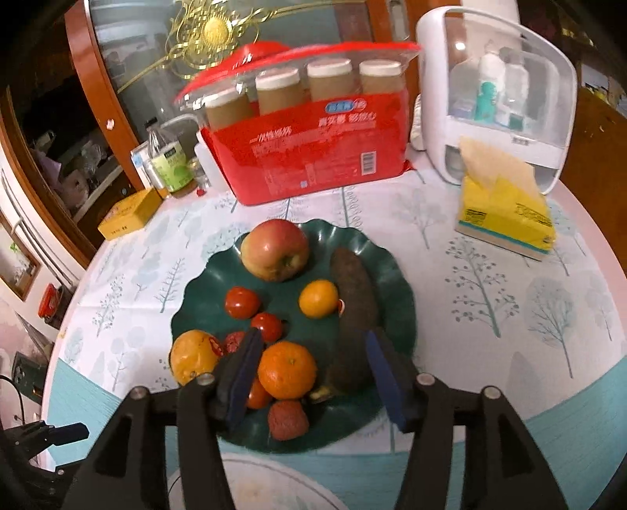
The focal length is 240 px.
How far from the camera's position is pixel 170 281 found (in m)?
0.306

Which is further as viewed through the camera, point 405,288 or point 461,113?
point 461,113

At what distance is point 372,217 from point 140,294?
1.195ft

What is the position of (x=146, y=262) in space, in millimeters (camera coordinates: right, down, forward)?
(-295, -13, 348)

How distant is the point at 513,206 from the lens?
19.6 cm

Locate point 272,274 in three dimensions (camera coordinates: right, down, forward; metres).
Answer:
(-0.040, 0.004, 0.229)

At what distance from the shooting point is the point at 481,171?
21.3cm

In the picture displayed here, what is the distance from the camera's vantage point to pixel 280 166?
1.020 ft

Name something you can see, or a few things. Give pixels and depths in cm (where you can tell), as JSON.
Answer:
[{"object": "apple", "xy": [274, 249], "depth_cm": 21.9}, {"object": "dark banana", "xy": [354, 306], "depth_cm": 19.1}, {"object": "small yellow-orange fruit", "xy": [318, 298], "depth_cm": 20.6}, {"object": "dark green plate", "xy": [204, 309], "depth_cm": 24.6}, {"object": "white storage box", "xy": [497, 90]}, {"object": "yellow tissue pack", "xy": [505, 208], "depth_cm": 20.1}]

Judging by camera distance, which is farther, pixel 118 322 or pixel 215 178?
pixel 215 178

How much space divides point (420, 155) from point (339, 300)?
0.355 m

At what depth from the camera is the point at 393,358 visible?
0.286 ft

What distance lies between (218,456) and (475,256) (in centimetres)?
29.4

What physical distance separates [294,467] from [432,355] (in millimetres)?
152

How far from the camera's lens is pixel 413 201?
31.1 cm

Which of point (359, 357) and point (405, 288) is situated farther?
point (405, 288)

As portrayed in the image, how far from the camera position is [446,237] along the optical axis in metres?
0.260

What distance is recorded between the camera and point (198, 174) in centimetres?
44.0
